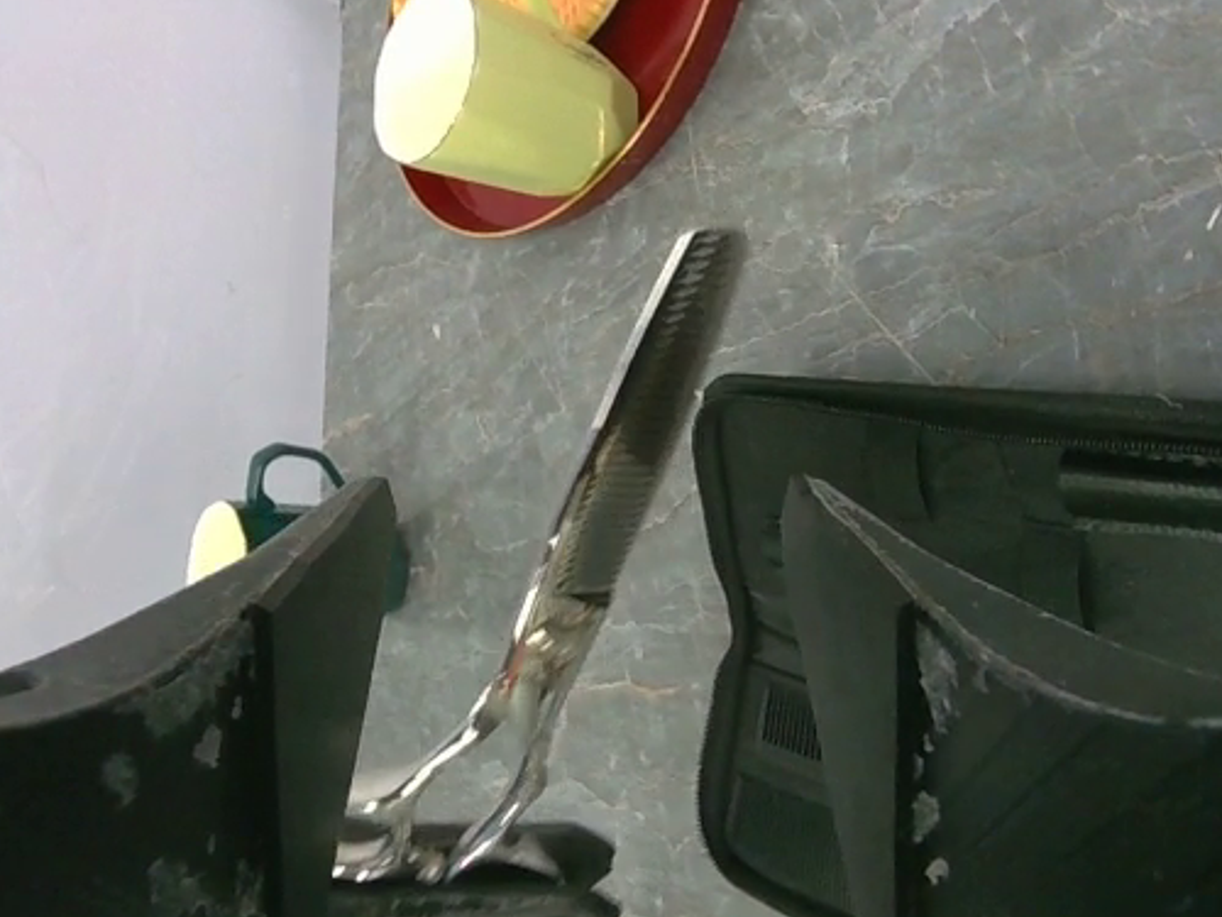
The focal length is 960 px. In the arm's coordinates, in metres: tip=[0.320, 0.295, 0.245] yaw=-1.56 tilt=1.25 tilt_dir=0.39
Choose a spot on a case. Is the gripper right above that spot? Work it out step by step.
Case: pixel (1049, 685)
Spot straight below the gripper: (1090, 532)
Gap right in the picture ≈ 0.080 m (measured parallel to the ground, though from here the point appears left of the landing spot)
Gap up in the picture ≈ -0.019 m
Picture right, in the arm's axes = (cos(yaw), sin(yaw)) = (cos(-1.56), sin(-1.56)) = (0.011, -1.000)
Picture up, in the arm's axes = (-sin(yaw), cos(yaw)) = (1.000, 0.011)
Move = gap right · picture right + gap up · picture up = 0.080 · (0.011, -1.000) + (-0.019) · (1.000, 0.011) = (-0.018, -0.080) m
New position = tip + move = (0.320, 0.295) + (-0.018, -0.080) = (0.302, 0.215) m
Length of the move = √((-0.018)² + (-0.080)²) = 0.082 m
Lined up (within 0.02 m)? 0.082 ≥ 0.02, so no
